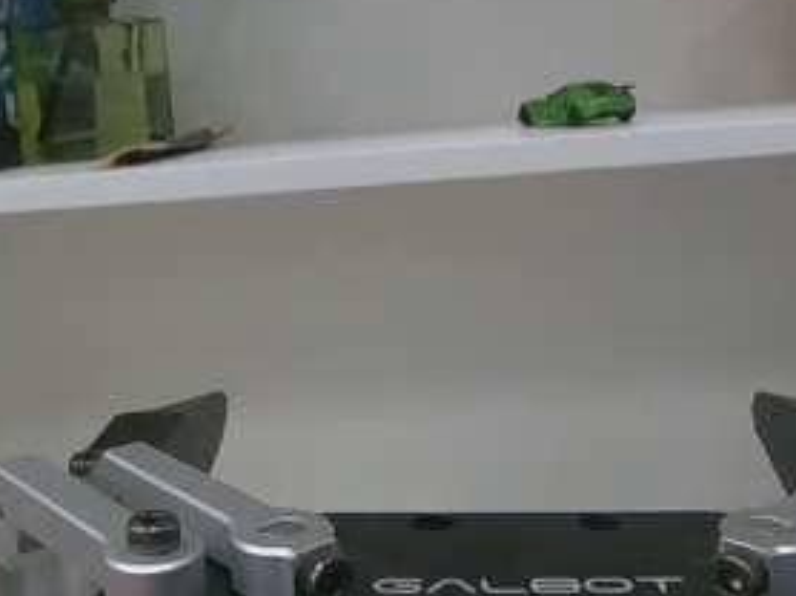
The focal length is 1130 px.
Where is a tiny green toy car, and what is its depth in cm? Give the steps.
Pixel: (579, 104)
Opposite edges: (518, 112), (635, 98)
Size in pixels = sqrt((635 - 518)^2 + (112 - 98)^2) = 118 px
Real size: about 7.1 cm
Distance = focal length * real size / size in pixels = 1130 * 7.1 / 118 = 68.0 cm
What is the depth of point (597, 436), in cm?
83.8
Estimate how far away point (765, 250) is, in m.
0.815
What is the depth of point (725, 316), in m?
0.822
